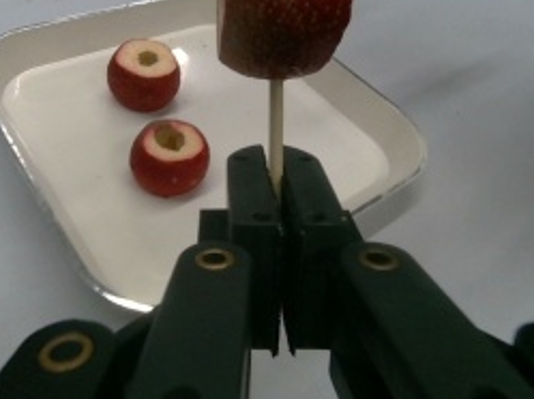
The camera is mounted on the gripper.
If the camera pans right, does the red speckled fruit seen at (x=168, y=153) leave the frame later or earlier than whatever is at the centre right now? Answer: earlier
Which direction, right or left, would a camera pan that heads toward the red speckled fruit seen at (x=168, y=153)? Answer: left
